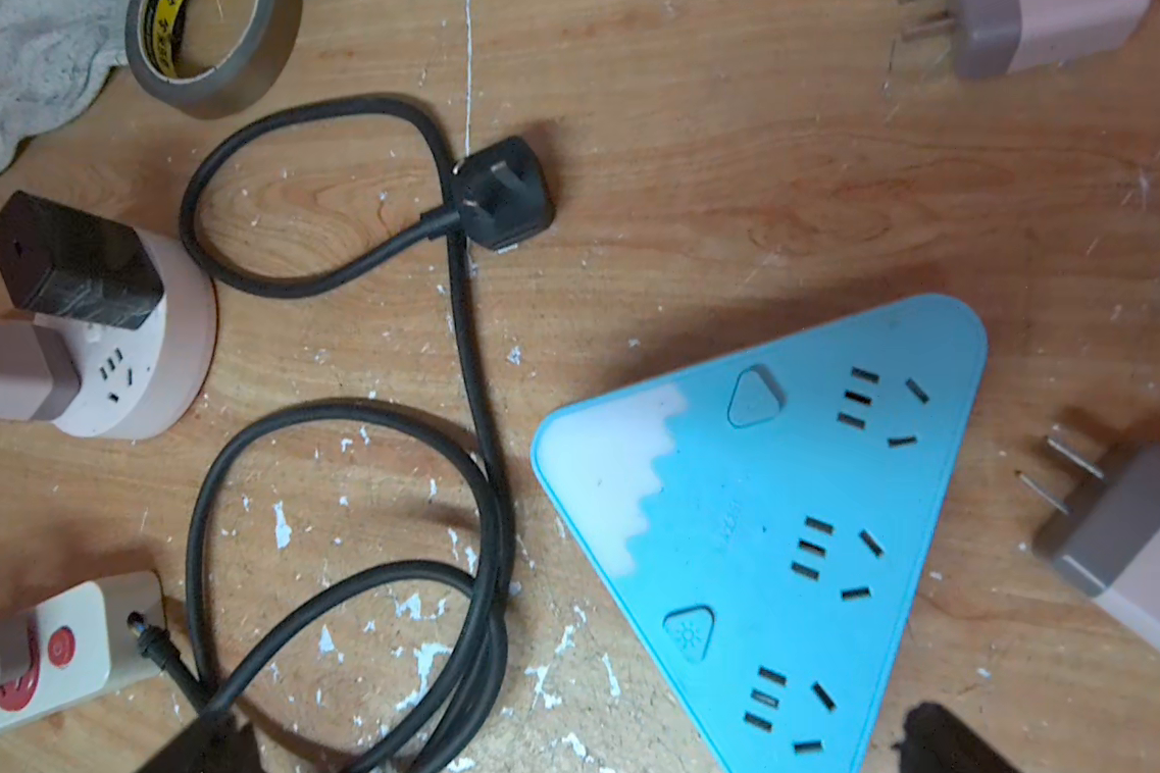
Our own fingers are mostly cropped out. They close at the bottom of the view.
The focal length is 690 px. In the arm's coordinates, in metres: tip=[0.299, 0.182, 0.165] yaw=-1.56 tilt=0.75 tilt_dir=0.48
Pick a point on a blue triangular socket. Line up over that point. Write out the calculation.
Blue triangular socket: pixel (768, 539)
Going straight down, the gripper lands at: (728, 615)
Gap right in the picture ≈ 0.012 m
Gap up in the picture ≈ 0.020 m
Picture right, in the arm's axes = (cos(yaw), sin(yaw)) = (cos(-1.56), sin(-1.56)) = (0.011, -1.000)
Picture up, in the arm's axes = (-sin(yaw), cos(yaw)) = (1.000, 0.011)
Move = gap right × picture right + gap up × picture up = 0.012 × (0.011, -1.000) + 0.020 × (1.000, 0.011) = (0.020, -0.012) m
Target = tip + move = (0.299, 0.182) + (0.020, -0.012) = (0.319, 0.170) m
Length of the move = √(0.020² + (-0.012)²) = 0.023 m
Lined up already (within 0.02 m)? 0.023 ≥ 0.02, so no
